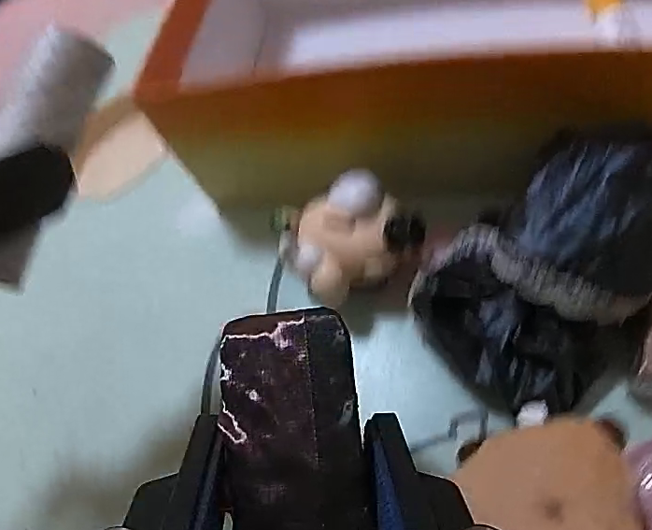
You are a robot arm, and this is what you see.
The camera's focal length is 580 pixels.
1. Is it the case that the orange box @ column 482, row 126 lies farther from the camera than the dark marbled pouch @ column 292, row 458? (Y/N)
Y
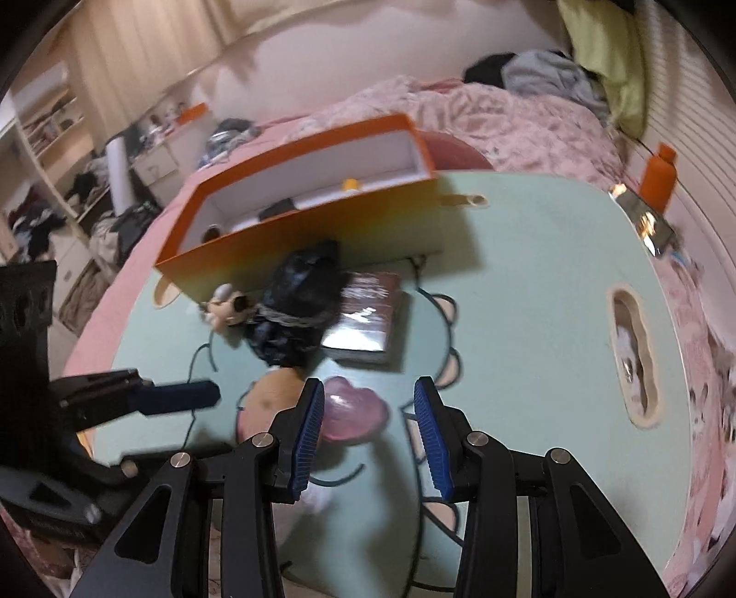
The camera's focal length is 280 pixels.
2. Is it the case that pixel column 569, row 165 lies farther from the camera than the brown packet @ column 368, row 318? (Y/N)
Y
